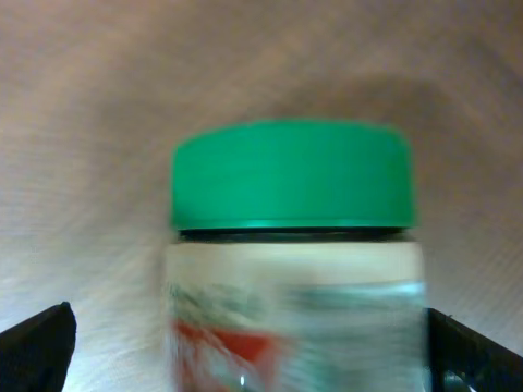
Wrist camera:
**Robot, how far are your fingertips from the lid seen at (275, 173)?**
0.043 meters

